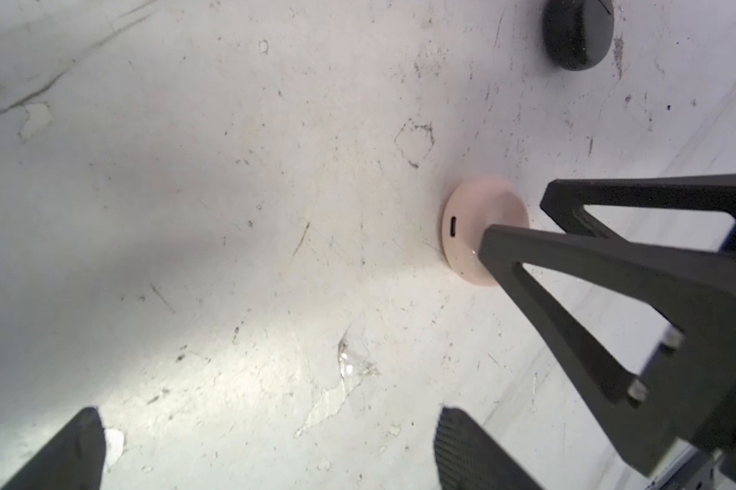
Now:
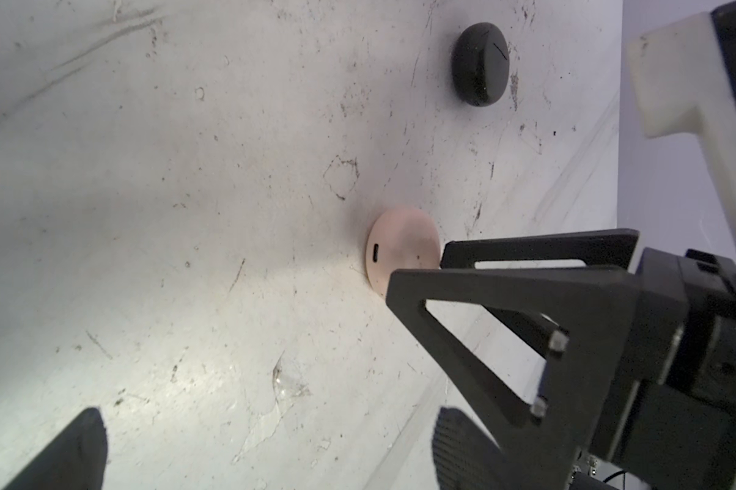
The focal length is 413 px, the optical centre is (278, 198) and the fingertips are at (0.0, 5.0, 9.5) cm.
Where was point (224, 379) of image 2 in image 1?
[286, 347]
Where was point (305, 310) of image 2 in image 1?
[373, 283]
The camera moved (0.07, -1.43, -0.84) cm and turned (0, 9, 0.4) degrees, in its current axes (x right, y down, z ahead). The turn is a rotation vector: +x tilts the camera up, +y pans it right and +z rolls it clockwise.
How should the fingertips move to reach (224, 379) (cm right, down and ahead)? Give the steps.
Same point in image 1: (286, 347)
Lens distortion: small
With the camera's turn undone = (286, 347) rotated by (0, -9, -0.4) degrees = (222, 349)
Shift in y = 349 - 379 = -30 px
Pixels from centre = 349 - 198 = 151 px
Depth = (focal length × move down - pixels from centre × move ahead) / shift = (413 × (-1.43) - 151 × (-0.84)) / (-30) = (-590.59 - (-126.84)) / (-30) = -463.75 / (-30) = 15.5 cm
Right of the camera ≈ -2.0 cm
Down from the camera ≈ 6.3 cm
From the fingertips = (right, down, depth) - fingertips = (-2.0, 6.3, 15.5) - (0.0, 5.0, 9.5) = (-2.0, 1.3, 6.0) cm
Is that point where the fingertips would close? no
